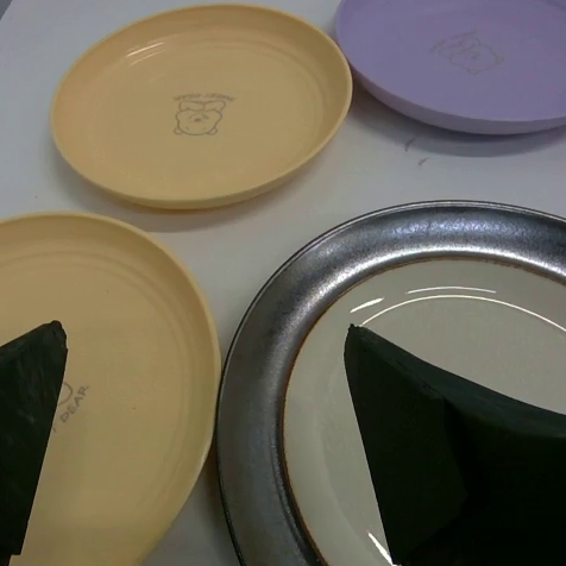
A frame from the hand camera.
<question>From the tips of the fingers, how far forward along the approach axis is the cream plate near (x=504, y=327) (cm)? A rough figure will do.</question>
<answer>4 centimeters</answer>
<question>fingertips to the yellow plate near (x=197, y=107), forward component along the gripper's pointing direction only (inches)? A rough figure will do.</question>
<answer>9 inches</answer>
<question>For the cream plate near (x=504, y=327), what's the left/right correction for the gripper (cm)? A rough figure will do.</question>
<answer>14 centimeters to the right</answer>
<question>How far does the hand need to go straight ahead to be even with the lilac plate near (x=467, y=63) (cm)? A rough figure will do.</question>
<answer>24 centimeters</answer>
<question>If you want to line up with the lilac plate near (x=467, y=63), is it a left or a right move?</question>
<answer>Right</answer>
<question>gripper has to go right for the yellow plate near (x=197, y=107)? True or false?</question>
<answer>False</answer>
